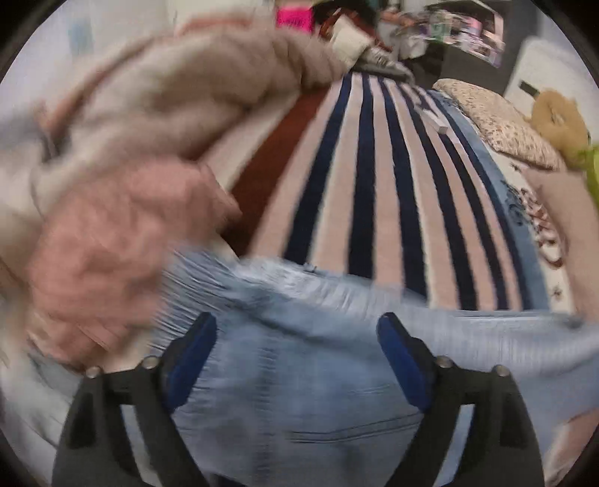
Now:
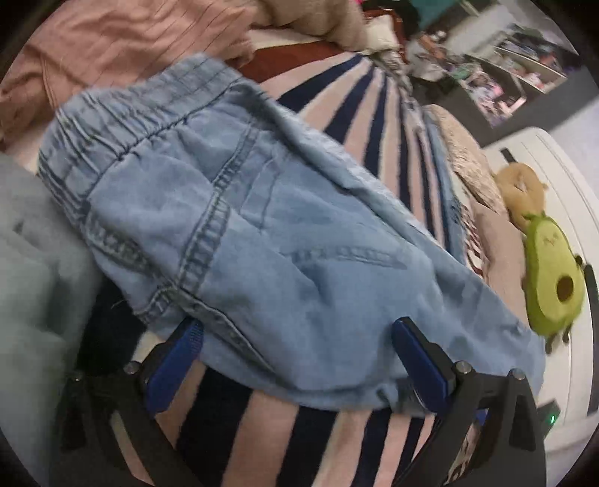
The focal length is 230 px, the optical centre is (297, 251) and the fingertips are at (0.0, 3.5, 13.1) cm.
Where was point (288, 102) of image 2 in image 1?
[303, 216]
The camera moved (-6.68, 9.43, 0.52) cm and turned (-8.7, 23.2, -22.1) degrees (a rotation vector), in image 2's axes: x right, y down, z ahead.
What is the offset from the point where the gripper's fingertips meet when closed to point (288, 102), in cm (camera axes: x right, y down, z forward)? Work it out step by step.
Same point in image 1: (303, 216)
Lens distortion: too large to triangulate
Depth ~ 24.0 cm
Right of the camera ~ -1.0 cm
Down from the camera ~ -18.4 cm
Offset = (right, down, depth) - fingertips = (-1.0, -18.4, 24.0) - (0.0, 3.5, 13.1) = (-1.0, -21.9, 10.9) cm
Between the fingers? no
